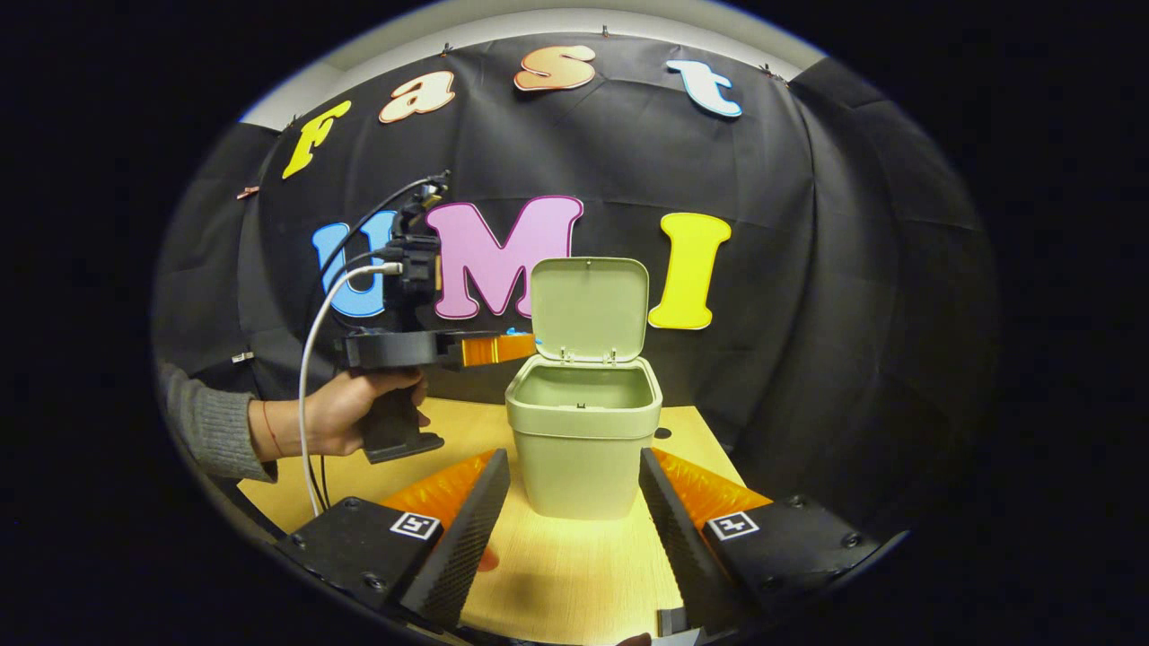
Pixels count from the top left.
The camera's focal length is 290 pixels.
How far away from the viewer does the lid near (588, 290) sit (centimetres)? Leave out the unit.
46.9

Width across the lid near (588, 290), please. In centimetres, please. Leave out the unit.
19.3

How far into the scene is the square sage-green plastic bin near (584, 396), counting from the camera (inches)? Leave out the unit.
22.2

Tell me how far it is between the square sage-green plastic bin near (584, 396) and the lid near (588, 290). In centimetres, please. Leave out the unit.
24.0

